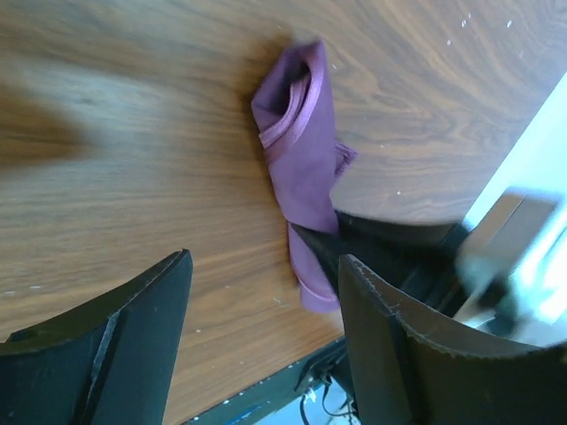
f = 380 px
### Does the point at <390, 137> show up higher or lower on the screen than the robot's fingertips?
Higher.

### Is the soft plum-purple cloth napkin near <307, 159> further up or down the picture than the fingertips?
Up.

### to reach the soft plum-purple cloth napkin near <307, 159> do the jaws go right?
Yes.

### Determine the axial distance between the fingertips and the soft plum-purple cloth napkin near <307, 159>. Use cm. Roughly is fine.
8 centimetres.

